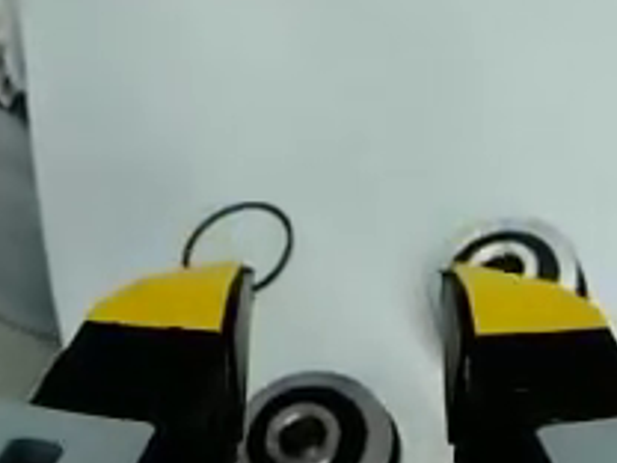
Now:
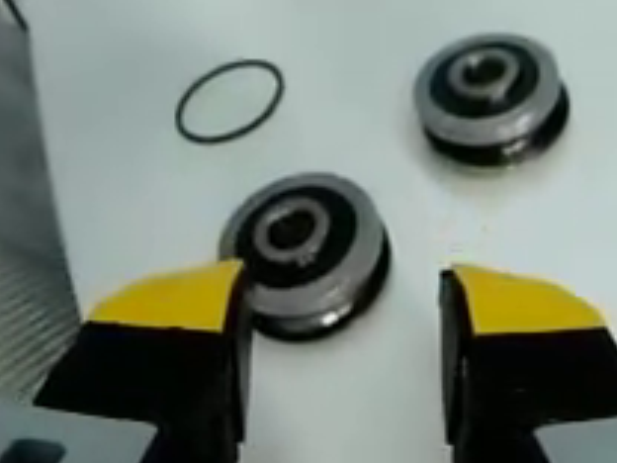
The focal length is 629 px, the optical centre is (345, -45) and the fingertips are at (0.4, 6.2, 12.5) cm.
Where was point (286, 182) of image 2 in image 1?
[292, 379]
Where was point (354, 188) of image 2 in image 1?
[358, 389]
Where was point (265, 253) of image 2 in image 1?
[276, 459]
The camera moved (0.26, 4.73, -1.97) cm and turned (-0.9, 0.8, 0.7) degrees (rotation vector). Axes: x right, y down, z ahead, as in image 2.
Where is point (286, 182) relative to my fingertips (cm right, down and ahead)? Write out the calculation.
Same point in image 1: (292, 379)
Lens distortion: too large to triangulate
Depth by eye ≈ 15.8 cm
Right of the camera ≈ -1.6 cm
Down from the camera ≈ 6.0 cm
From the fingertips = (right, down, depth) − fingertips = (-1.6, 6.0, 15.8) − (0.4, 6.2, 12.5) = (-2.0, -0.2, 3.3) cm
If I closed now, would that point be between the fingertips? no
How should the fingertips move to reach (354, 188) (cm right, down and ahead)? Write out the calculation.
Same point in image 1: (358, 389)
Lens distortion: too large to triangulate
Depth by eye ≈ 14.9 cm
Right of the camera ≈ 0.2 cm
Down from the camera ≈ 5.8 cm
From the fingertips = (right, down, depth) − fingertips = (0.2, 5.8, 14.9) − (0.4, 6.2, 12.5) = (-0.2, -0.4, 2.4) cm
If I closed now, would that point be between the fingertips? no
